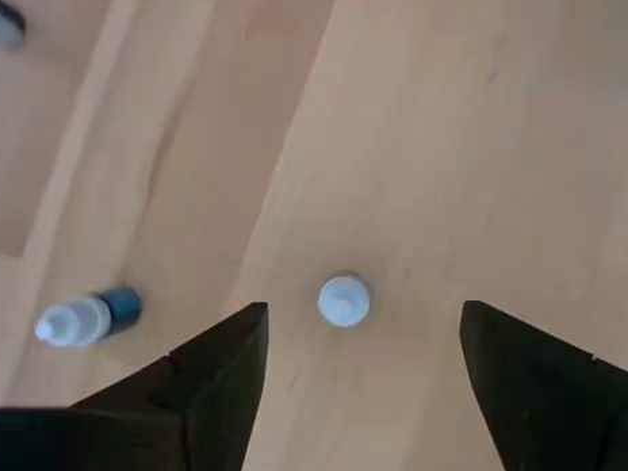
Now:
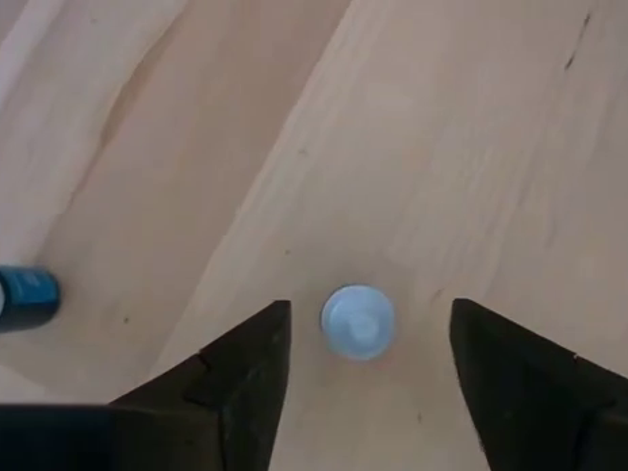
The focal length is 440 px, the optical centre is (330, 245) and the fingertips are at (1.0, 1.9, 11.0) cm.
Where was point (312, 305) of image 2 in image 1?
[312, 290]
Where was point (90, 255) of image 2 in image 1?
[157, 272]
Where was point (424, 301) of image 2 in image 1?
[397, 278]
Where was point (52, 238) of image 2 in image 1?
[127, 264]
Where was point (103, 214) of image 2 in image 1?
[159, 242]
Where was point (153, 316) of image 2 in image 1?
[205, 309]
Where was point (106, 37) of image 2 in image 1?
[139, 111]
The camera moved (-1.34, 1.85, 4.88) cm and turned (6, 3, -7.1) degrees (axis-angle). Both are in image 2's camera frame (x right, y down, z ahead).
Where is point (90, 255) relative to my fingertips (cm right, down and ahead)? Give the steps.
In image 1: (157, 272)
Lens distortion: small
With the camera's turn undone = (157, 272) rotated by (-6, -3, 7.1) degrees = (123, 296)
Disparity in y = 296 − 255 = 41 px
Pixels from centre = 296 − 245 = 51 px
Depth = (focal length × move down − pixels from centre × move ahead) ÷ disparity = (440 × 1.85 − 51 × 4.88) ÷ 41 = (814 − 248.88) ÷ 41 = 565.12 ÷ 41 = 13.8 cm
Right of the camera = (x − centre x) × depth ÷ focal length = (90 − 330) × 13.8 ÷ 440 = -7.5 cm
Down from the camera = (y − centre y) × depth ÷ focal length = (255 − 245) × 13.8 ÷ 440 = 0.3 cm
From the fingertips = (right, down, depth) − fingertips = (-7.5, 0.3, 13.8) − (1.0, 1.9, 11.0) = (-8.5, -1.6, 2.8) cm
Would closing now pinch that exact spot? no
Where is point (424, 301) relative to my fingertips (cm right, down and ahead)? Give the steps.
In image 1: (397, 278)
Lens distortion: small
With the camera's turn undone = (397, 278) rotated by (-6, -3, 7.1) degrees = (367, 331)
Disparity in x = 367 − 424 = -57 px
Pixels from centre = 367 − 330 = 37 px
Depth = (focal length × move right − pixels from centre × move ahead) ÷ disparity = (440 × (-1.34) − 37 × 4.88) ÷ (-57) = (-589.6 − 180.56) ÷ (-57) = -770.16 ÷ (-57) = 13.5 cm
Right of the camera = (x − centre x) × depth ÷ focal length = (424 − 330) × 13.5 ÷ 440 = 2.9 cm
Down from the camera = (y − centre y) × depth ÷ focal length = (301 − 245) × 13.5 ÷ 440 = 1.7 cm
From the fingertips = (right, down, depth) − fingertips = (2.9, 1.7, 13.5) − (1.0, 1.9, 11.0) = (1.9, -0.2, 2.5) cm
Would closing now pinch that exact spot? no
